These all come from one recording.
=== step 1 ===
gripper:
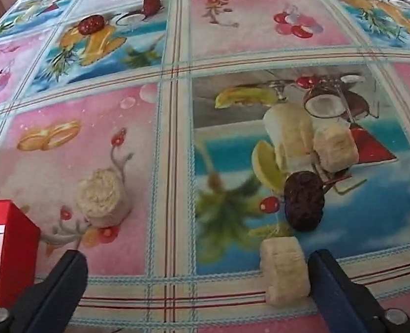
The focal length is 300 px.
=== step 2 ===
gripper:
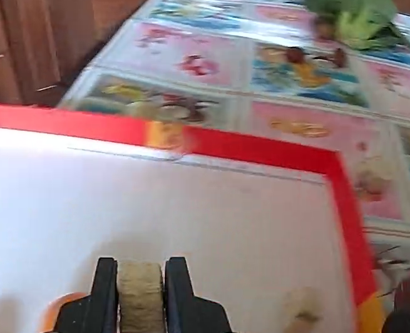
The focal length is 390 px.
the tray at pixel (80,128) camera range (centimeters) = 25.6
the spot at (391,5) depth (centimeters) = 44.3
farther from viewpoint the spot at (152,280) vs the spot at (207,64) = spot at (207,64)
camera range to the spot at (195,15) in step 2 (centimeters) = 50.8
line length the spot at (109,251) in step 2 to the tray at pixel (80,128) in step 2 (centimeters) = 9.8
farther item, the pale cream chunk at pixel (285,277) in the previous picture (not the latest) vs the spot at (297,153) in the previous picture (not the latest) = spot at (297,153) in the previous picture (not the latest)
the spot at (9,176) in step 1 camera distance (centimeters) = 16.7
